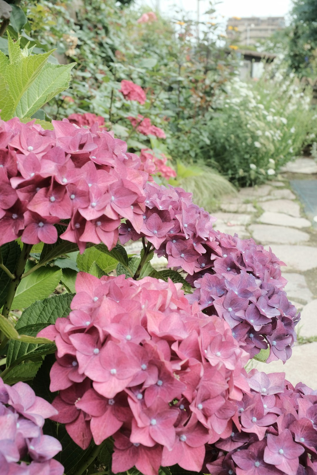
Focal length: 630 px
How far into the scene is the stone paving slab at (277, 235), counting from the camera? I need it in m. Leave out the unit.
3.96
